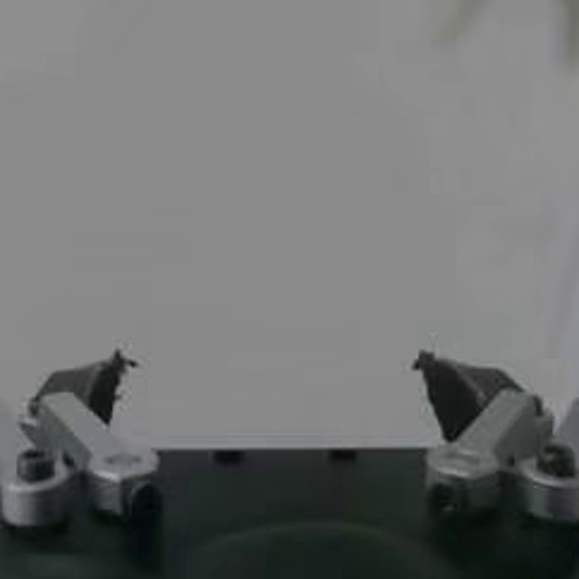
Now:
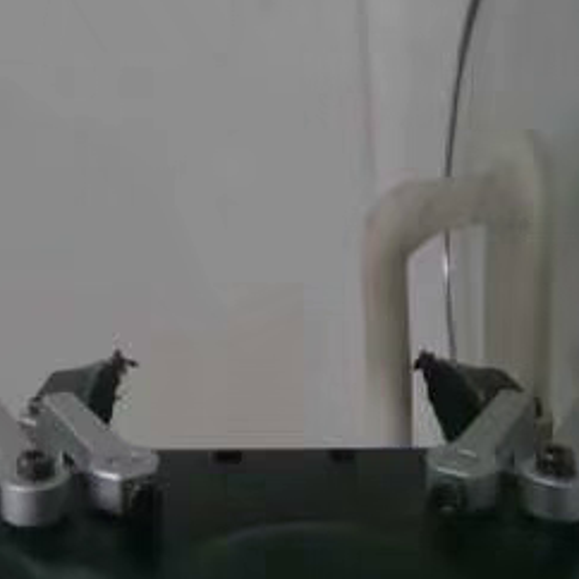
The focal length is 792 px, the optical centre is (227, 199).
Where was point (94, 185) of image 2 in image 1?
[307, 324]
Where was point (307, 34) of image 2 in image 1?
[509, 252]
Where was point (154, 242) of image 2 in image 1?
[341, 384]
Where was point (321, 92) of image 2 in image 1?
[509, 301]
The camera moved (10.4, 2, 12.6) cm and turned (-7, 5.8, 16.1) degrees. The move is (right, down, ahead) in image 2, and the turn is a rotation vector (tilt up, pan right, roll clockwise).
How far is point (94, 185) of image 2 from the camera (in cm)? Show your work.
Same point in image 1: (307, 324)
Lens distortion: small
Without the rotation = (307, 324) rotated by (7, -5.8, -16.1) degrees = (245, 211)
Parallax in x = 245 − 94 = 151 px
Pixels from centre = 245 − 227 = 18 px
Depth = (focal length × move right − pixels from centre × move ahead) / parallax = (792 × 10.4 − 18 × 12.6) / 151 = (8236.8 − 226.8) / 151 = 8010 / 151 = 53.0 cm
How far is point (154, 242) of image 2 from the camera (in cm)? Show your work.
Same point in image 1: (341, 384)
Lens distortion: small
Without the rotation = (341, 384) rotated by (7, -5.8, -16.1) degrees = (292, 257)
Parallax in x = 292 − 154 = 138 px
Pixels from centre = 292 − 227 = 65 px
Depth = (focal length × move right − pixels from centre × move ahead) / parallax = (792 × 10.4 − 65 × 12.6) / 138 = (8236.8 − 819) / 138 = 7417.8 / 138 = 53.8 cm
